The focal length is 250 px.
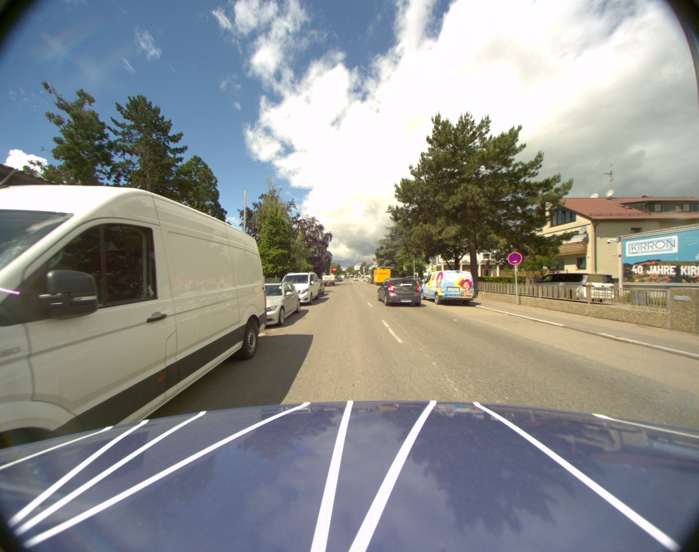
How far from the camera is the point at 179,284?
9.35 ft

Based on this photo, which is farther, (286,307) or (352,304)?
(352,304)

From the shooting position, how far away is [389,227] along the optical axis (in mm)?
53677

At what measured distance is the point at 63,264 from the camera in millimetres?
1735

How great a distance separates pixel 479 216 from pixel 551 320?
12101 millimetres

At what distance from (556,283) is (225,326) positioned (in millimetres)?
20869

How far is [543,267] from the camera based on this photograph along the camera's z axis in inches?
989

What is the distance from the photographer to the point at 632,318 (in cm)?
739

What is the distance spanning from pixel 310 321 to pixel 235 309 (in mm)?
5211

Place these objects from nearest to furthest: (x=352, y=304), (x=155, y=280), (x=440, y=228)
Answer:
1. (x=155, y=280)
2. (x=352, y=304)
3. (x=440, y=228)

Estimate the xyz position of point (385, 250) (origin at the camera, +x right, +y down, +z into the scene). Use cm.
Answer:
(723, -586, 5091)

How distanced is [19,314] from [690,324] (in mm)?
11452

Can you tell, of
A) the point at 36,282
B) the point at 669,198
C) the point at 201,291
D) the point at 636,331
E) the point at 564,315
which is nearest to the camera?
the point at 36,282

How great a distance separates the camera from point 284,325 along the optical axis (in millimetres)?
8711

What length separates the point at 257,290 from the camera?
5.50 metres

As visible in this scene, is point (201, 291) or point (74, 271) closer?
point (74, 271)

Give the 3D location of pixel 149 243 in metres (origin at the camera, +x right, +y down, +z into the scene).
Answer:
(-2.06, -0.36, 2.52)

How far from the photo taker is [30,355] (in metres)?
1.46

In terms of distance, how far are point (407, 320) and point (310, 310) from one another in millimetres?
5392

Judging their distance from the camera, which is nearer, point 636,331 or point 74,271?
point 74,271

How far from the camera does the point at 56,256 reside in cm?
164

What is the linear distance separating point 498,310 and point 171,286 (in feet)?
40.6

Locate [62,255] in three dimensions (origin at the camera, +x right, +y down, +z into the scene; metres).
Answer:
(-1.97, -0.16, 1.68)
